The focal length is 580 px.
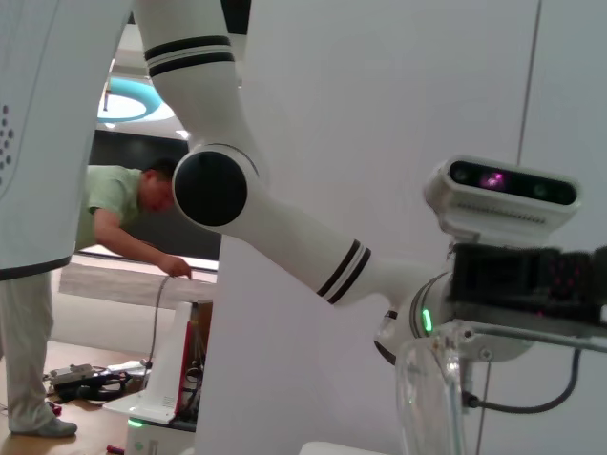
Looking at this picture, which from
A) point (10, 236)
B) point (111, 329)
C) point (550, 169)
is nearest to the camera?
point (10, 236)

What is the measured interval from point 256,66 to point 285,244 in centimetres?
42.4

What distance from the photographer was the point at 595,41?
0.71 metres

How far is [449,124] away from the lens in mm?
740

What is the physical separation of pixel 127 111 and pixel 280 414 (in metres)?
2.93

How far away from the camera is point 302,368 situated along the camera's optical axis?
777 mm

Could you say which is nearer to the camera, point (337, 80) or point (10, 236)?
point (10, 236)

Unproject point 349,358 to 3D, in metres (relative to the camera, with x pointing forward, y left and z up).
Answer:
(0.764, -0.061, -0.173)

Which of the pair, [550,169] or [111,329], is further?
[111,329]

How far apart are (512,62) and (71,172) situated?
0.61m

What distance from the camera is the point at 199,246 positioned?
3805 millimetres

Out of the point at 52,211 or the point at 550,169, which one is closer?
the point at 52,211

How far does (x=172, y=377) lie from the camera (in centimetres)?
194.8

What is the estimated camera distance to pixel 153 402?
6.603 ft

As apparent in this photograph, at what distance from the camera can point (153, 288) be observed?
415.6 centimetres

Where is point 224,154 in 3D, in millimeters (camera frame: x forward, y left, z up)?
(432, 59, 55)

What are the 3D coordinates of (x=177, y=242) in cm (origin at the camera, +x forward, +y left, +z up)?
(384.3, 83.2, -10.1)

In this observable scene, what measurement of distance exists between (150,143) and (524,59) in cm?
339.0

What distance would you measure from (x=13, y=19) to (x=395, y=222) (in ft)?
1.89

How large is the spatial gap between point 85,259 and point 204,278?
1.08 meters

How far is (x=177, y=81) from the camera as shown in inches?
17.26

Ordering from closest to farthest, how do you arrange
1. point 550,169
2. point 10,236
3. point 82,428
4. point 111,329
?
point 10,236 → point 550,169 → point 82,428 → point 111,329

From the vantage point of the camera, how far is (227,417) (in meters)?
0.80
